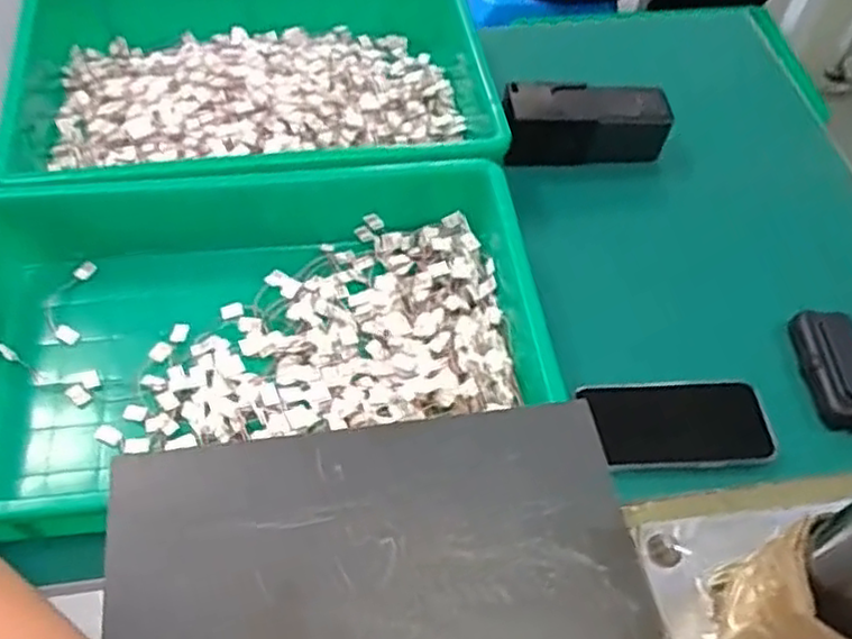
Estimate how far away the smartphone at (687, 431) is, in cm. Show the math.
Opposite edges: (596, 430), (767, 424)
Physical span parallel to the image plane: about 13.2 cm
Span in the image = sqrt((767 - 596)^2 + (430 - 424)^2) = 171 px
Focal length: about 750 px
Distance from the camera = focal length * physical span / span in the image = 750 * 13.2 / 171 = 57.9 cm
